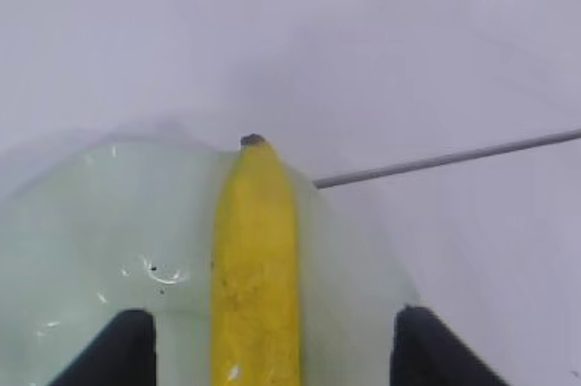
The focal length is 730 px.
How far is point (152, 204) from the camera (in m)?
0.328
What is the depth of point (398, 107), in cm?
39.4
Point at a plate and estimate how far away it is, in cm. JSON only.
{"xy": [26, 340], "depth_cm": 31.7}
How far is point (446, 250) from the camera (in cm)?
36.9
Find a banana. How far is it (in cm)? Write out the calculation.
Pixel: (263, 340)
Opposite edges: (211, 346), (300, 342)
Apparent size = sqrt((300 - 211)^2 + (346 - 342)^2) = 89 px
Actual size ≈ 3.7 cm
Distance = focal length * actual size / apparent size = 730 * 3.7 / 89 = 30.3 cm
